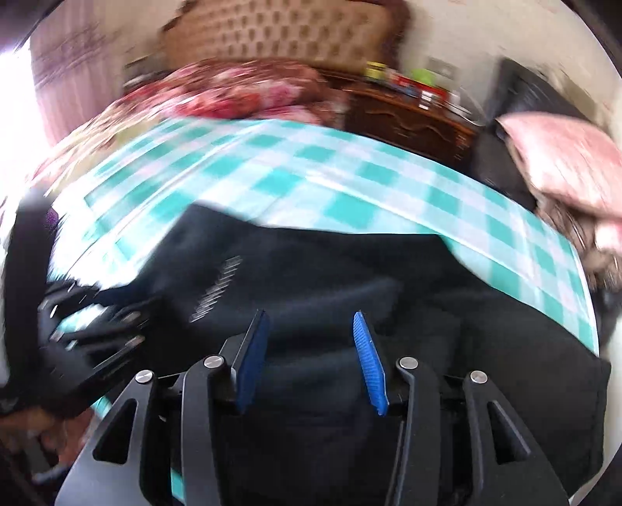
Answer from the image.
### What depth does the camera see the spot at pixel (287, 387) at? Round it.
Roughly 16 centimeters from the viewpoint.

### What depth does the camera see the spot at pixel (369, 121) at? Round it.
Roughly 88 centimeters from the viewpoint.

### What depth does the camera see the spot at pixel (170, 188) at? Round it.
Roughly 33 centimeters from the viewpoint.

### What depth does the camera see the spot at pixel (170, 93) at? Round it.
Roughly 88 centimeters from the viewpoint.

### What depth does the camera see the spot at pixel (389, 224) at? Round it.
Roughly 29 centimeters from the viewpoint.

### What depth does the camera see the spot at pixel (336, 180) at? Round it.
Roughly 34 centimeters from the viewpoint.

